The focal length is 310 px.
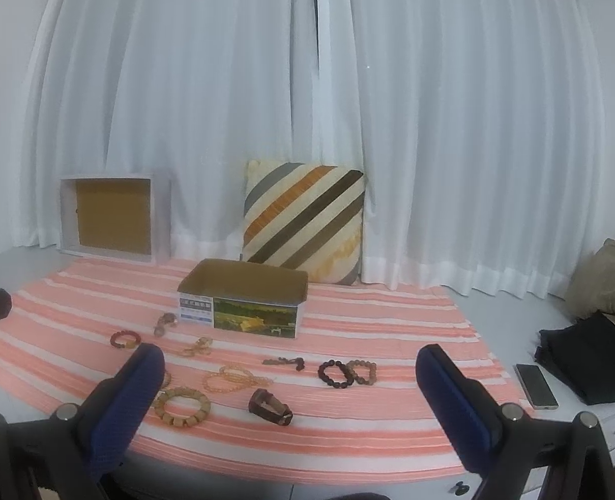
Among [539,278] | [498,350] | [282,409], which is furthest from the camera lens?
[539,278]

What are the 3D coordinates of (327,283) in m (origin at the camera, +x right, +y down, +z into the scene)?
(0.066, 0.109, 1.008)

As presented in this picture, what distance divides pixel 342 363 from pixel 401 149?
663 mm

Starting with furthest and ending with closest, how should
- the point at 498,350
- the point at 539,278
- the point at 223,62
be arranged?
the point at 539,278, the point at 223,62, the point at 498,350

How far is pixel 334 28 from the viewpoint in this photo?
0.863 meters

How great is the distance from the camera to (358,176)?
3.302ft

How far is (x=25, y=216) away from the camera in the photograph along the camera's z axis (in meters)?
0.926

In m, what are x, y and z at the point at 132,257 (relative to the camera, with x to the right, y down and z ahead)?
(-0.644, 0.026, 1.021)

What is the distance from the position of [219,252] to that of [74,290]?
505 millimetres

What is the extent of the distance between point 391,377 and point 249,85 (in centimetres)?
94.3

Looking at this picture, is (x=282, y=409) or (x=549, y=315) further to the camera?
(x=549, y=315)

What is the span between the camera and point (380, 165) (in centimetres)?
95.1

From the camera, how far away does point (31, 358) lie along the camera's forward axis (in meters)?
0.406

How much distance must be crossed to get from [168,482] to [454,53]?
133.1cm

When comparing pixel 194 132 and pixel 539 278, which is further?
pixel 539 278

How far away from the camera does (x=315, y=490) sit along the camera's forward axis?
32.7 cm

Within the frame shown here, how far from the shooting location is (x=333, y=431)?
41.6cm

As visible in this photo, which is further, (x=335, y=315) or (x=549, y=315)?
(x=549, y=315)

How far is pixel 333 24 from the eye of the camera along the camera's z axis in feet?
2.811

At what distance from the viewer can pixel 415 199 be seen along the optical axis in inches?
38.18

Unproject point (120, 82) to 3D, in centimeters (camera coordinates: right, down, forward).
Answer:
(-66.4, -60.9, 85.7)

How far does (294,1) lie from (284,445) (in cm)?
123.9
